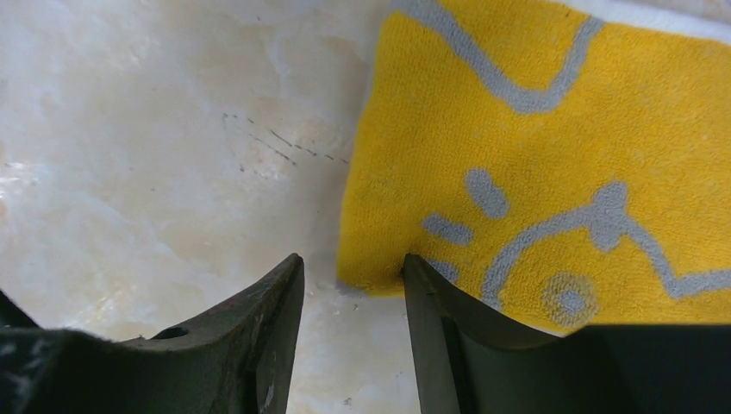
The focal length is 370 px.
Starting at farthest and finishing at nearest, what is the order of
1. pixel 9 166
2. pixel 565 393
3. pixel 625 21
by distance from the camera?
pixel 9 166
pixel 625 21
pixel 565 393

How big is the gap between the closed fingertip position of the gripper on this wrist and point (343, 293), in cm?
2.2

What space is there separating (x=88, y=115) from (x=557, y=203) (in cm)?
18.3

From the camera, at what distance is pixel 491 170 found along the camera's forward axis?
0.448 ft

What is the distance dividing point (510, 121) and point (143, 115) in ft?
0.455

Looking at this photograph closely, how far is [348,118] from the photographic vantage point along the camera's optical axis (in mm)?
145

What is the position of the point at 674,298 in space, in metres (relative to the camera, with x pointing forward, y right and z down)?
(0.145, 0.121, 0.035)

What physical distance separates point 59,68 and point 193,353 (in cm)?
14.7

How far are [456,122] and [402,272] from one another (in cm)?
6.1

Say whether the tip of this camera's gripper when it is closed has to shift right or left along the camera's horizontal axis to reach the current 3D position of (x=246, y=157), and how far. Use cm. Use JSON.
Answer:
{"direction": "left", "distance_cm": 4.4}

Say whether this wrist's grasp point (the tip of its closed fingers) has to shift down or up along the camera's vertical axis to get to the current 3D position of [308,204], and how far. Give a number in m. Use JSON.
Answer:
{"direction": "up", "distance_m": 0.022}

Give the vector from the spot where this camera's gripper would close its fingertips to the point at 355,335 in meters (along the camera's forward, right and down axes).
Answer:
(0.019, -0.001, 0.037)

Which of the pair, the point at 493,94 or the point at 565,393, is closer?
the point at 565,393

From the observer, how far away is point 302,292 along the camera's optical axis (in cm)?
14.0

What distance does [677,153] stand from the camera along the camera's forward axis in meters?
0.134

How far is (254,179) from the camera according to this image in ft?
0.493

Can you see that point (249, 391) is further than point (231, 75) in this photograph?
No

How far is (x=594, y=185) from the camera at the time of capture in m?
0.137

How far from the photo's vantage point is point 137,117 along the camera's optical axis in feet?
0.471

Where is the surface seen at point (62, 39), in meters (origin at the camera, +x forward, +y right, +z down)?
(0.137, -0.113, -0.063)

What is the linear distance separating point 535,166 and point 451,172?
31 millimetres

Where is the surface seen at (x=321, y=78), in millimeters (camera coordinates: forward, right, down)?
(141, -17, -50)

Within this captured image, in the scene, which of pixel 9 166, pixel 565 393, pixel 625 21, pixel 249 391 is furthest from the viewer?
pixel 9 166

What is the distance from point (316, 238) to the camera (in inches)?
6.16

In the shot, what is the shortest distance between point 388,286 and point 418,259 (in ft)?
0.086

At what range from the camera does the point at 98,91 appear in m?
0.141

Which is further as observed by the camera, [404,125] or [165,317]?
[165,317]
